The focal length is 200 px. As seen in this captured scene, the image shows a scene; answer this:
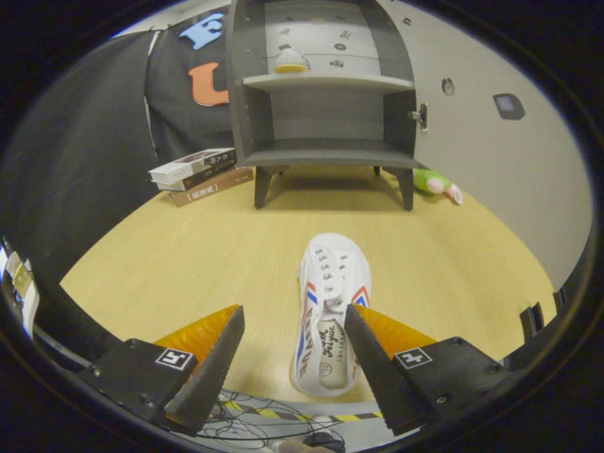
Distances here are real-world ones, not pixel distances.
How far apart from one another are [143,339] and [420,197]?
0.665 metres

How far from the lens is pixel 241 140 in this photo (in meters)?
0.307

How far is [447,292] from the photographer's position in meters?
0.210

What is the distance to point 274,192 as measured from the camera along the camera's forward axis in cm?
50.6

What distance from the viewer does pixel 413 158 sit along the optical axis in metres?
0.340

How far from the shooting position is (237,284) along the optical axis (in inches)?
9.75

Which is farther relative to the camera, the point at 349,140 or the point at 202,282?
the point at 349,140

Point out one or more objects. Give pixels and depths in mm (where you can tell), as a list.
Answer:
- white canvas shoe (331, 302)
- yellow-black striped tape (284, 415)
- grey shoe cabinet (324, 101): 459 mm
- wooden table (184, 264): 279 mm

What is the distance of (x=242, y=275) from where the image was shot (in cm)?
26.4

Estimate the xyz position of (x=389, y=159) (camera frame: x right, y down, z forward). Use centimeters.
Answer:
(16.1, -13.9, 32.5)

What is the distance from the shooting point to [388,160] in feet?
1.046

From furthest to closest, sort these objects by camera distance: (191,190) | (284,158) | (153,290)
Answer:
(191,190) → (284,158) → (153,290)

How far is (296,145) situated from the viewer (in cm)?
42.8

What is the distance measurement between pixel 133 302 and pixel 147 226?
263mm

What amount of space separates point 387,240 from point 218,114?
2.747 ft

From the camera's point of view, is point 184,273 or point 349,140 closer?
point 184,273

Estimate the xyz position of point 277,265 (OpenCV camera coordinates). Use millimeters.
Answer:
(-34, 63, 282)

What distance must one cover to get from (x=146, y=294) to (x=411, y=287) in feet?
1.241
